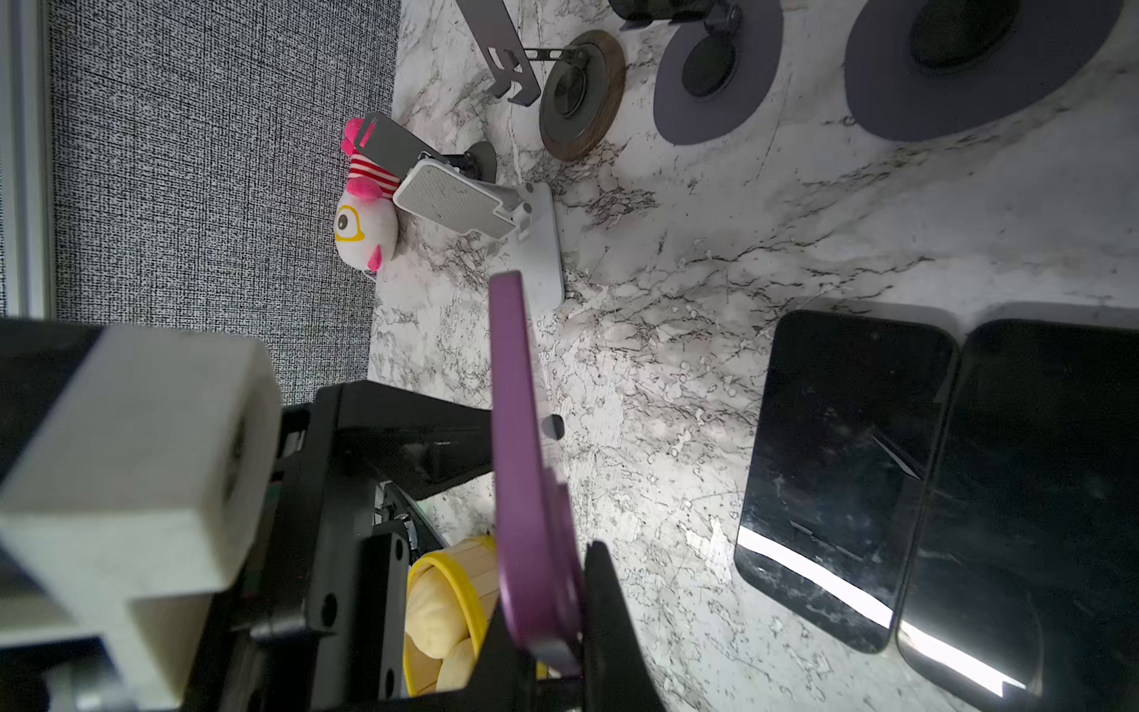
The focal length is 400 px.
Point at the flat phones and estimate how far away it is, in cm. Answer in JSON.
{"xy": [844, 475], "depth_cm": 19.1}
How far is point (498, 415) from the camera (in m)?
0.07
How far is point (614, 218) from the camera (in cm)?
30.8
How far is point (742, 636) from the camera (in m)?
0.23
